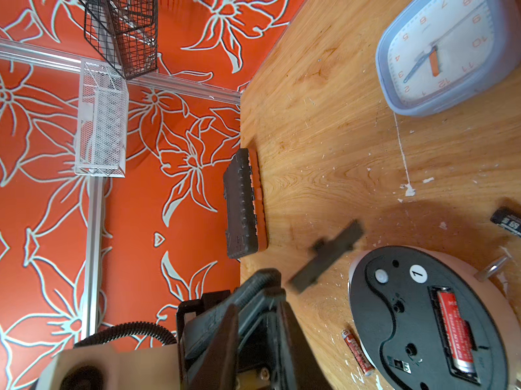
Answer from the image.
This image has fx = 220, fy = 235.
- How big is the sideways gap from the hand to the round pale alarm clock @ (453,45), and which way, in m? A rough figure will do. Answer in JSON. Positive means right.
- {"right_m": 0.16}
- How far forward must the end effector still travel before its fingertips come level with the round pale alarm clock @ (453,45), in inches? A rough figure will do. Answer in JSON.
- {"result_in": 6}
